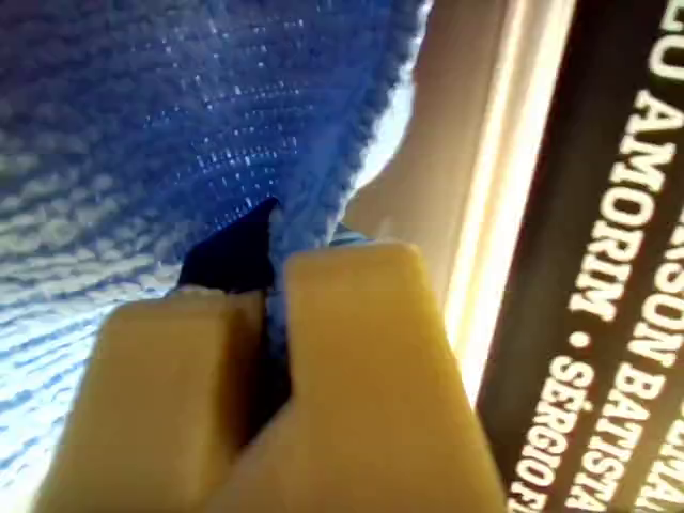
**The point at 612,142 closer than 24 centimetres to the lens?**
No

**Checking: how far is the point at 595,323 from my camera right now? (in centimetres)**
Around 38.8 centimetres

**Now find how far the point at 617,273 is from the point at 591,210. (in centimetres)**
Around 4.6 centimetres

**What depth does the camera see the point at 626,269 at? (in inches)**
Around 14.2 inches

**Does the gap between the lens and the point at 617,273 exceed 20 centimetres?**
Yes

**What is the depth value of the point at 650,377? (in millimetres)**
Around 382 millimetres

